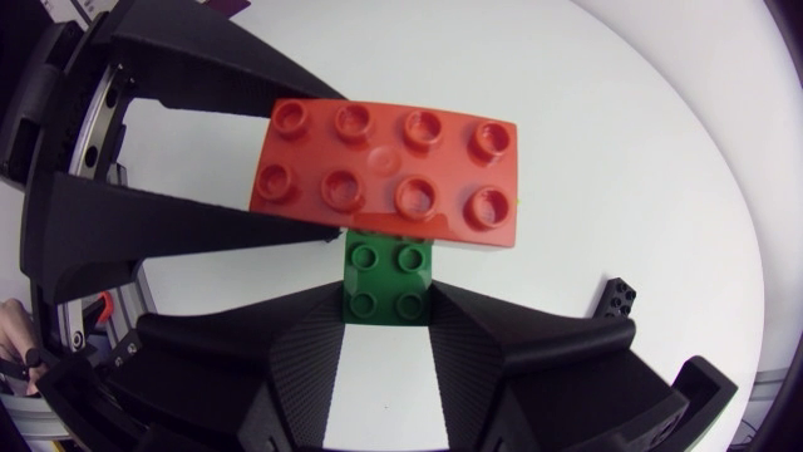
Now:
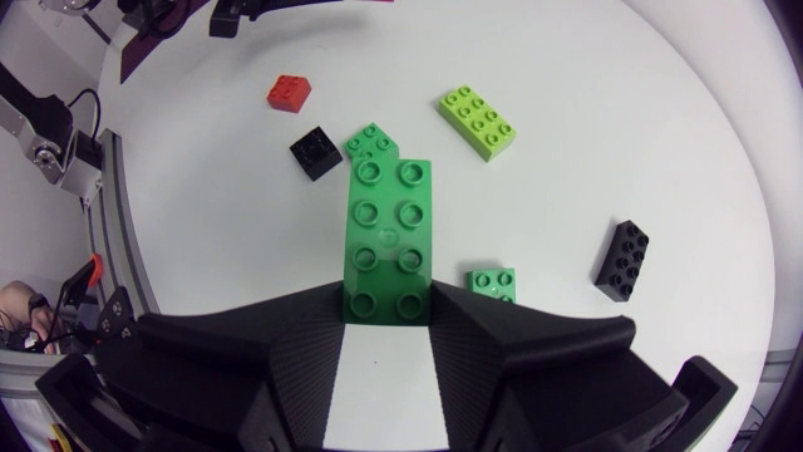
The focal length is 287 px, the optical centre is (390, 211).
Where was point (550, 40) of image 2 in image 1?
[554, 94]
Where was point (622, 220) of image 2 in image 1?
[613, 276]
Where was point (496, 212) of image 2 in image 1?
[497, 276]
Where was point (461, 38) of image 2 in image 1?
[469, 94]
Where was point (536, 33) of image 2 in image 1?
[541, 86]
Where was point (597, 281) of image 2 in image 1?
hidden
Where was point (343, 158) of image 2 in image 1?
hidden
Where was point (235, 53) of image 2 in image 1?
hidden
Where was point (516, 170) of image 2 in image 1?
[517, 234]
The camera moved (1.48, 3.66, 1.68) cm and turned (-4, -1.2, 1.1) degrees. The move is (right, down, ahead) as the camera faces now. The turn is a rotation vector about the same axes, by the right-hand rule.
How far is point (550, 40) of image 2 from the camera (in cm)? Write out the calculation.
Same point in image 1: (554, 94)
Lens distortion: too large to triangulate
Estimated depth ≈ 26.1 cm
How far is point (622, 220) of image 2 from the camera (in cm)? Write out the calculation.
Same point in image 1: (613, 276)
Lens distortion: too large to triangulate
Estimated depth ≈ 20.0 cm
